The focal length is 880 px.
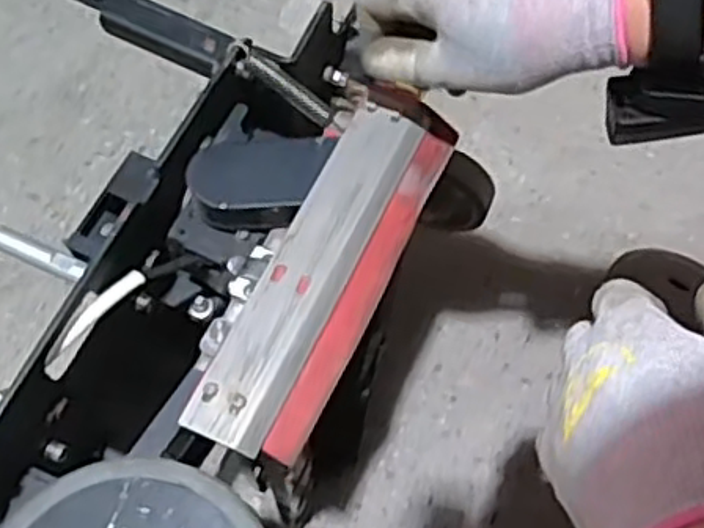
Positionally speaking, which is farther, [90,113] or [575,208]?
[90,113]

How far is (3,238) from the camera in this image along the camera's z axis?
564 millimetres

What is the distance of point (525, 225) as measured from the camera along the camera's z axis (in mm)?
963

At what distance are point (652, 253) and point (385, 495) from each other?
353 mm

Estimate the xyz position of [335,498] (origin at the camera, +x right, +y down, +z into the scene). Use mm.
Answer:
(-15, 219, 819)

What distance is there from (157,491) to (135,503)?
0.012 metres

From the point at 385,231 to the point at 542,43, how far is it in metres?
0.134

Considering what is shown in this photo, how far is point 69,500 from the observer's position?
0.440 m

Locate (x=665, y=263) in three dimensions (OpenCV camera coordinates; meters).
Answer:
(0.309, -0.001, 0.851)

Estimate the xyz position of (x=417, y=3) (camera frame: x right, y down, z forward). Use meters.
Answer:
(0.032, -0.127, 0.437)

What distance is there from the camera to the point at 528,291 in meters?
0.924

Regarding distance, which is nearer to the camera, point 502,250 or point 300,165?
point 300,165

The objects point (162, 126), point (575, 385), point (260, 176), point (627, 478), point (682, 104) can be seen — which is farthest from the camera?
point (162, 126)

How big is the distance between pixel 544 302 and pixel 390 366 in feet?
0.579

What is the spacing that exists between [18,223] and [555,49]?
0.750 meters

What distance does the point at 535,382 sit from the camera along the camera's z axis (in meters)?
0.875

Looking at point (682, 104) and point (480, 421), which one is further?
point (480, 421)

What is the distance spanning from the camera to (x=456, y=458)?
840 millimetres

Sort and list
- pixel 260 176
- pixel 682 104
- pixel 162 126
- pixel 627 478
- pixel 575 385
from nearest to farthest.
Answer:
pixel 627 478, pixel 575 385, pixel 682 104, pixel 260 176, pixel 162 126

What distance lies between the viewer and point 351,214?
1.603ft

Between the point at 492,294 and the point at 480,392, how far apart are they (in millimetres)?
110

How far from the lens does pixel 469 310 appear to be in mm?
919

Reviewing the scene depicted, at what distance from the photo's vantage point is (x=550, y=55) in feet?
1.400
